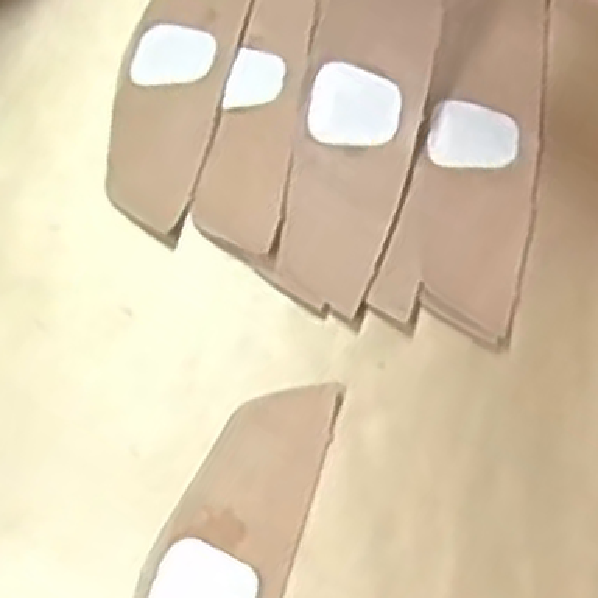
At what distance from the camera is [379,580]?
1.429ft

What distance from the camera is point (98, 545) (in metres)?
0.455

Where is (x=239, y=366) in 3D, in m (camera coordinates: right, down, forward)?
(-0.024, 0.028, 0.480)

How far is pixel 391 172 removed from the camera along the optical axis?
1.637 ft

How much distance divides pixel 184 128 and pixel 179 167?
0.069ft

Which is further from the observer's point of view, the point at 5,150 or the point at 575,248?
the point at 5,150

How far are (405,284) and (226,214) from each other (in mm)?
84

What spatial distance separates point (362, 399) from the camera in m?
0.470

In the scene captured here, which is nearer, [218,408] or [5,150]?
[218,408]

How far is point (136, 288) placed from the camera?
0.502 metres

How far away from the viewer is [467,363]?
47.2cm

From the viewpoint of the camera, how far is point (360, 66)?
0.507 metres

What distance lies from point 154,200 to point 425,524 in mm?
182

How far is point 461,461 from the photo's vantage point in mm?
453

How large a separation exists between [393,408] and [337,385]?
0.081ft

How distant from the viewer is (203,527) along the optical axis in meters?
0.452

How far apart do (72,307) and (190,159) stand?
3.26 inches

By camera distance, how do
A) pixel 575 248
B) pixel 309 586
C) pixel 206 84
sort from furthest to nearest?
pixel 206 84 > pixel 575 248 > pixel 309 586

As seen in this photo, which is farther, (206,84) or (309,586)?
(206,84)

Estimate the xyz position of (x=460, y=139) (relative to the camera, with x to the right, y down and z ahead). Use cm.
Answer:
(7.0, -6.9, 51.1)

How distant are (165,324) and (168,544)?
9.3 cm

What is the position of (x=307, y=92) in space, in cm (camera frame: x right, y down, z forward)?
(0.4, -8.8, 51.2)

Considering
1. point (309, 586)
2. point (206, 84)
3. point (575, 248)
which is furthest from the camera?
point (206, 84)
